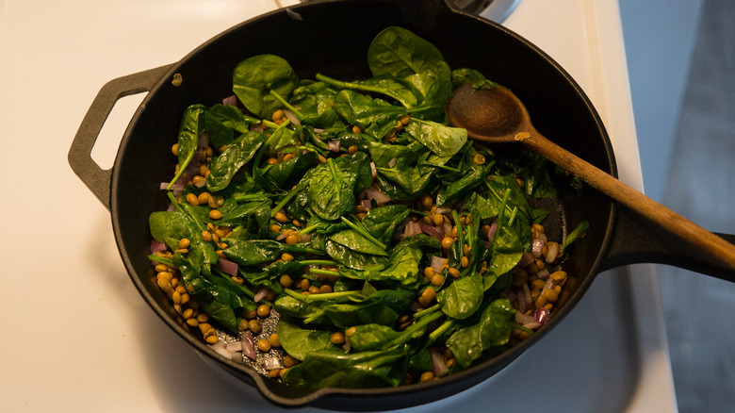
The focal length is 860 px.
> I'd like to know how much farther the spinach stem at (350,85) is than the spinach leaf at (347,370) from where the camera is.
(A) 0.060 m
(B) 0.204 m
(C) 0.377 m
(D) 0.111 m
D
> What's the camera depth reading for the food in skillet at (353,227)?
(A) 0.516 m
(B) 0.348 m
A
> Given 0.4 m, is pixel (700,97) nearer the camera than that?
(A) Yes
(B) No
B
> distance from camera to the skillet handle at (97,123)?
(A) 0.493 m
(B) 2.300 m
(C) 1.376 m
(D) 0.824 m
A
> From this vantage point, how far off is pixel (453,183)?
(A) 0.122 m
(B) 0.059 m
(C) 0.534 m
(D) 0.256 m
C
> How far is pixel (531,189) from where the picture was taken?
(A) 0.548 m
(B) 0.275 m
A
